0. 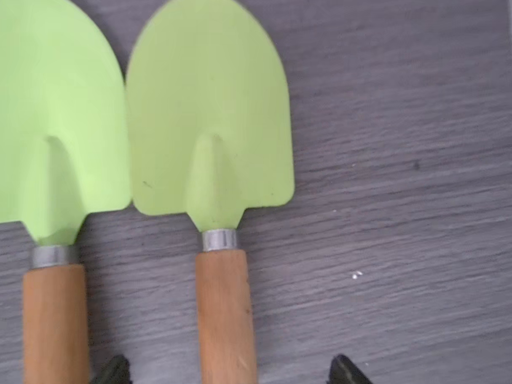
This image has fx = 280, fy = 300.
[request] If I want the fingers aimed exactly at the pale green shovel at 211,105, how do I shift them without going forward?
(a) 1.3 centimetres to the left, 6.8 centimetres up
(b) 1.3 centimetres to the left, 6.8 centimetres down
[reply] a
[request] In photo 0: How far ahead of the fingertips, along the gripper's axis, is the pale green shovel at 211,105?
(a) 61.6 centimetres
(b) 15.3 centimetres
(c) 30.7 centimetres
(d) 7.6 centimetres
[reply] d
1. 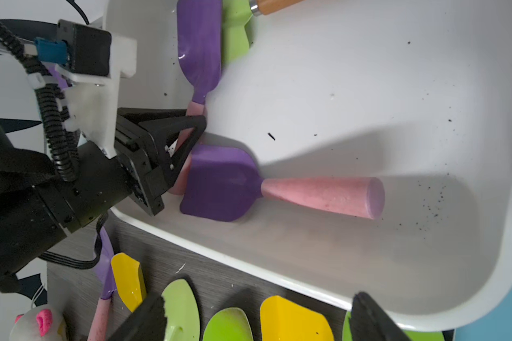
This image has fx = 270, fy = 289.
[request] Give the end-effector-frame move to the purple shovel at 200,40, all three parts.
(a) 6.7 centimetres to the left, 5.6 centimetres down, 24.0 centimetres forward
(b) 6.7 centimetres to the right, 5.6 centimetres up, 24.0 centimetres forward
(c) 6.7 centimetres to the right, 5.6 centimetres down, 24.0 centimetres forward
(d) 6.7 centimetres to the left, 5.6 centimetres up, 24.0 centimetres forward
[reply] d
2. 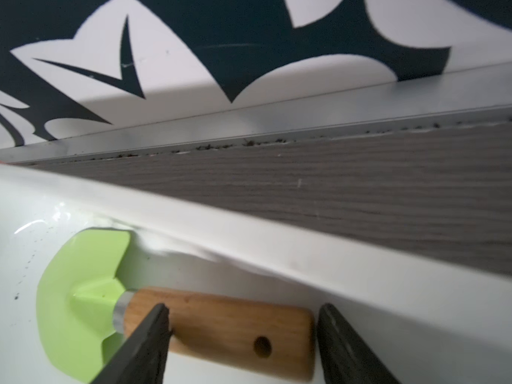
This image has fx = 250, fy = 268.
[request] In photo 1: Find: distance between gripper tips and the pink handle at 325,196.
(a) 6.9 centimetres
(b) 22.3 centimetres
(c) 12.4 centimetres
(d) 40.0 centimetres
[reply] c
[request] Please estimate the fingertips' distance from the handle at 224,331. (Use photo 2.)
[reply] 1.6 centimetres.
